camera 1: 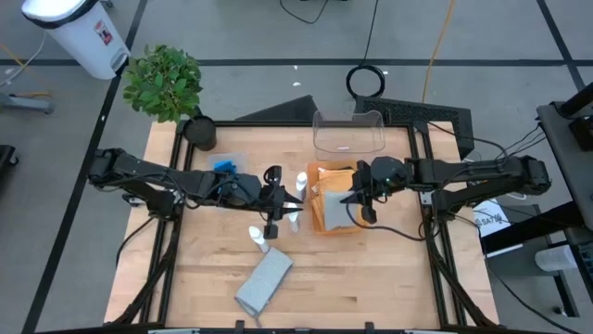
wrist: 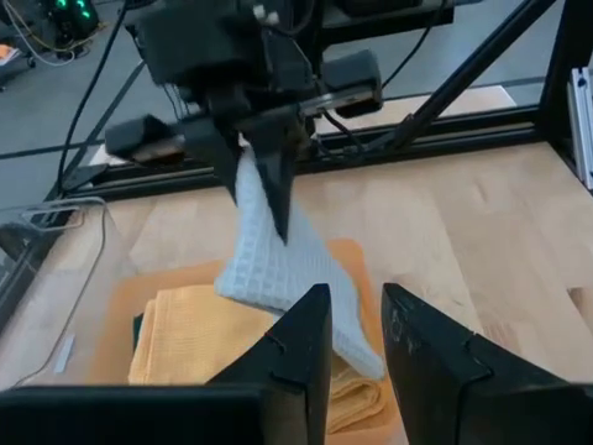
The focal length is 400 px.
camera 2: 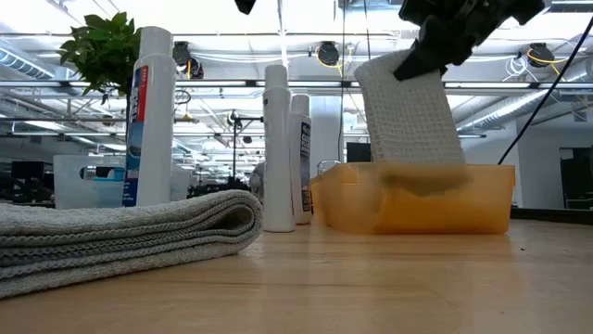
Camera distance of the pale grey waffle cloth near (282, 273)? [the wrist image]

232 mm

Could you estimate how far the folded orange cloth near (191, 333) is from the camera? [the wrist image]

373 mm

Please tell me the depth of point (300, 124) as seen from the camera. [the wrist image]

255 mm

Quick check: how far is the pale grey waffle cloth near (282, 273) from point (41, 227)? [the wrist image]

489 mm

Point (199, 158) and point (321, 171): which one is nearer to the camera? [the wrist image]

point (199, 158)

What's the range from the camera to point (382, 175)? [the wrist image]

560 mm

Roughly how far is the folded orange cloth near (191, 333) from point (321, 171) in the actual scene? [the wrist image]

312 mm

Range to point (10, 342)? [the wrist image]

467 mm

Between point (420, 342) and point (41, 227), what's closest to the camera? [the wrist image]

point (420, 342)

